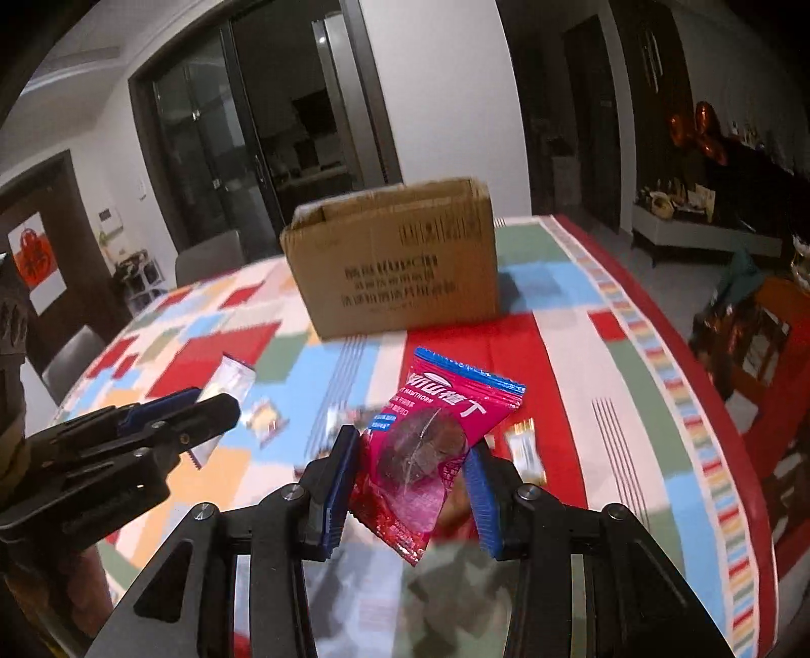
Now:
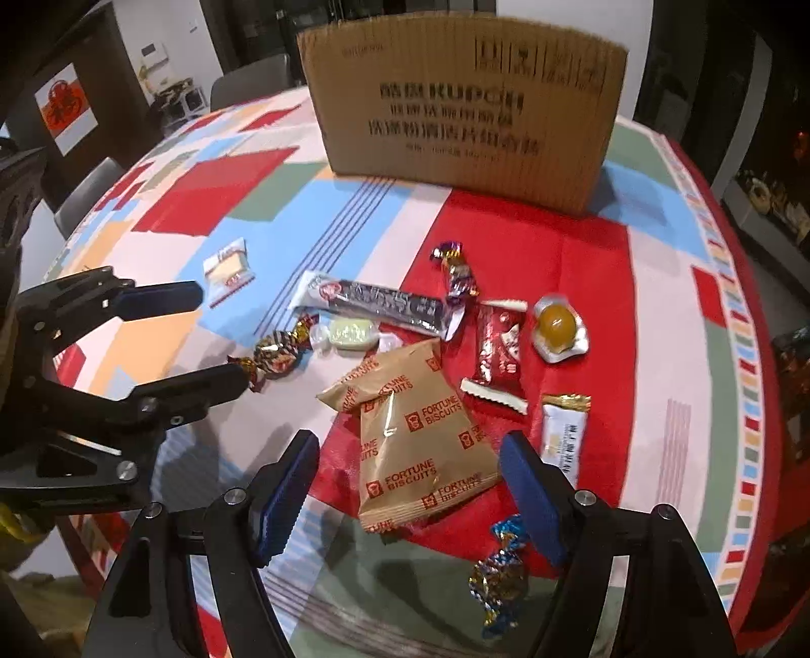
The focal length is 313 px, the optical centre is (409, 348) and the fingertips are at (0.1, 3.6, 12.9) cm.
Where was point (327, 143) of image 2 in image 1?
[313, 317]
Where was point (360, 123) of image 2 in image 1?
[335, 300]
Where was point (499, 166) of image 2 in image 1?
[434, 306]
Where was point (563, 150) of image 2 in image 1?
[470, 281]
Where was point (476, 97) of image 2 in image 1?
[407, 265]
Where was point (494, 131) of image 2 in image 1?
[424, 285]
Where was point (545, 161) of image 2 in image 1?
[461, 292]
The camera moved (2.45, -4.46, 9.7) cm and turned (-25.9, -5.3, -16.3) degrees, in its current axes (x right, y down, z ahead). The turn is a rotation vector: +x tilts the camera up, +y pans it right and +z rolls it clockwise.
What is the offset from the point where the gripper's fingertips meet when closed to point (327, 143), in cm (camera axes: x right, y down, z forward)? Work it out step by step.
Same point in image 1: (313, 317)
Lens distortion: too large to triangulate
Depth ≈ 23.0 cm
Right of the camera ≈ -7.4 cm
Down from the camera ≈ -18.5 cm
Offset = (right, down, depth) − fingertips = (-7.4, -18.5, 23.0) − (0.1, 3.6, 12.9) = (-7.5, -22.1, 10.1) cm
Would the fingertips close on that exact spot? no
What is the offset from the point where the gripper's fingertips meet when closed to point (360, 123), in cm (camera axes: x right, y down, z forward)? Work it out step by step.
Same point in image 1: (335, 300)
Lens distortion: too large to triangulate
Depth ≈ 20.3 cm
Right of the camera ≈ -4.0 cm
Down from the camera ≈ -18.2 cm
Offset = (right, down, depth) − fingertips = (-4.0, -18.2, 20.3) − (0.1, 3.6, 12.9) = (-4.1, -21.8, 7.4) cm
Would the fingertips close on that exact spot? no
